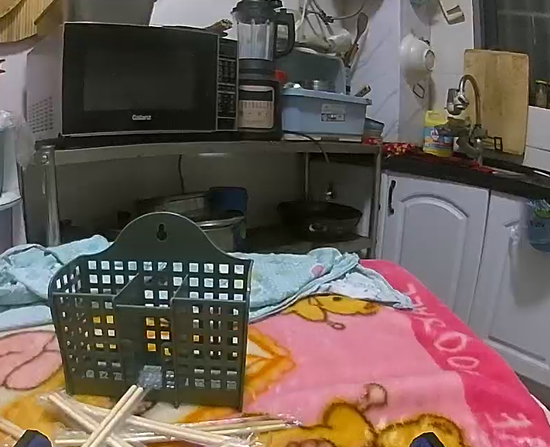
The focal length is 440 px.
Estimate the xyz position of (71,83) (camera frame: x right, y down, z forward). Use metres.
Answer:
(-0.407, -0.311, 0.806)

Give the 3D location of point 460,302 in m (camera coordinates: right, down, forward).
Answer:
(0.658, 0.249, 1.418)

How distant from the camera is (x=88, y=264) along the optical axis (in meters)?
0.401

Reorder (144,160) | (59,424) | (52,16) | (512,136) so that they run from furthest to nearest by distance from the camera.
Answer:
(512,136)
(144,160)
(52,16)
(59,424)

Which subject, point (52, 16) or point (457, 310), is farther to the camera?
point (457, 310)

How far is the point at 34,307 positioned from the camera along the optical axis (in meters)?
0.531

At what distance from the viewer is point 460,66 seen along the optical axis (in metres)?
1.836

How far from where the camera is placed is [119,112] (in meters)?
0.890

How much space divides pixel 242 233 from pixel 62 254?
63.9cm

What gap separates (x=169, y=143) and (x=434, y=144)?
1.350 m

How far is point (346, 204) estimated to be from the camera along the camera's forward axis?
172.3cm

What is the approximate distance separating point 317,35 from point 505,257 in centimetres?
102.6

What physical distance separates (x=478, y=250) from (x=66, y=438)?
1.372 m

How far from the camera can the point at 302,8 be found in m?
1.690

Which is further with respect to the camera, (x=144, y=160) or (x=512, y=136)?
(x=512, y=136)

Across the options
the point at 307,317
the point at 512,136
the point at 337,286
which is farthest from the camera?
the point at 512,136

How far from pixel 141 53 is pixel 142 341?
0.753 m

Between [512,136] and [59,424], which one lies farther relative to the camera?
[512,136]

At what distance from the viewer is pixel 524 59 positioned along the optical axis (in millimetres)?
1590

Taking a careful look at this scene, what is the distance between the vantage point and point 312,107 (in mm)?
1373

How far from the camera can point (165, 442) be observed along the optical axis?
30.3 centimetres

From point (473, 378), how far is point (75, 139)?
0.845 m

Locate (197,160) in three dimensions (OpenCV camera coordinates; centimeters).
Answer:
(-26.1, -22.3, 148.1)
